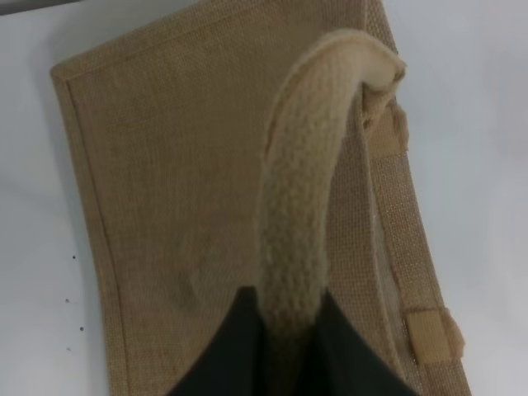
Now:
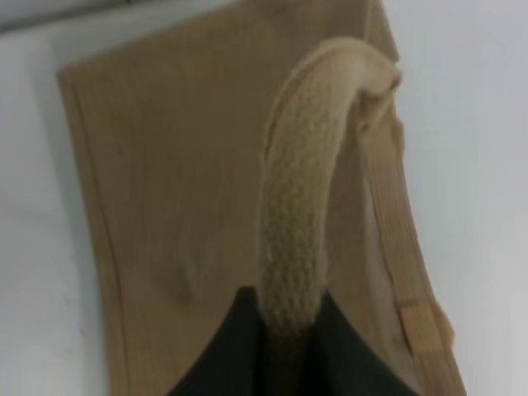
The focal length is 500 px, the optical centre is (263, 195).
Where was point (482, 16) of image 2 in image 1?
out of view
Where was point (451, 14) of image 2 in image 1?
out of view
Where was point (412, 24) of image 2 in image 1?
out of view
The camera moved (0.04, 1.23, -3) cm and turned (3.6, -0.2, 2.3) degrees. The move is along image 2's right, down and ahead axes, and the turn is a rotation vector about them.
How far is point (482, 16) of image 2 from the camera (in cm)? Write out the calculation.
Same point in image 1: out of view, so can't triangulate
Estimated depth ~ 32.2 cm
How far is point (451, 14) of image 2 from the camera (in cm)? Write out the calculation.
Same point in image 1: out of view, so can't triangulate
Estimated depth ~ 32.4 cm
